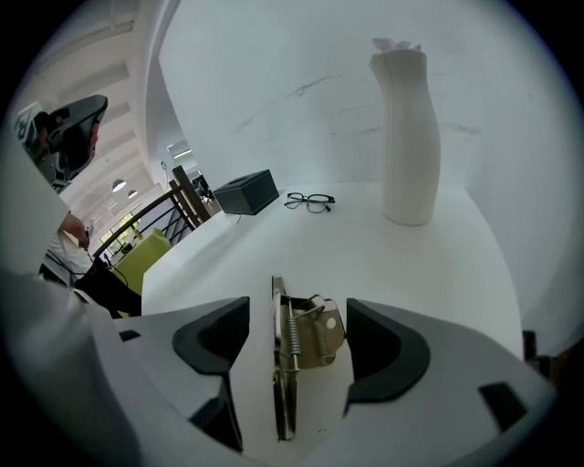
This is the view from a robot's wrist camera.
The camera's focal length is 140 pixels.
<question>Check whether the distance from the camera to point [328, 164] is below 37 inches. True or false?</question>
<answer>True</answer>
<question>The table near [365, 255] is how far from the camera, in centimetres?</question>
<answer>Around 16.9 centimetres</answer>
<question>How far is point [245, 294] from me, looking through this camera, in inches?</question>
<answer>Around 7.0 inches</answer>
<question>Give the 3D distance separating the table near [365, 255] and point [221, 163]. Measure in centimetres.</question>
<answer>Around 84.4 centimetres</answer>
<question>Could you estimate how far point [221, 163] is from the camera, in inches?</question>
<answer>Around 27.1 inches</answer>
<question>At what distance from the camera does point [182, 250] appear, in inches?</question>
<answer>Around 14.5 inches</answer>
